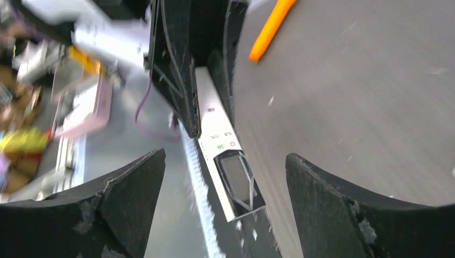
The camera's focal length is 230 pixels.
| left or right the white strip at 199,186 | left |
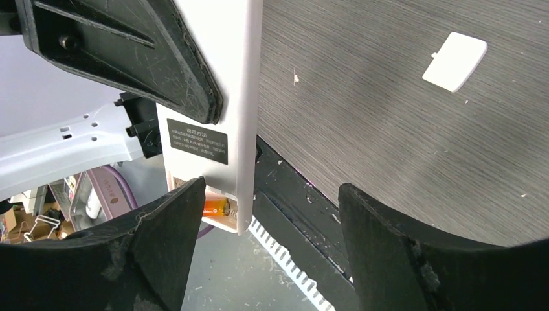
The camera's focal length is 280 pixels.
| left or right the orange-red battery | left |
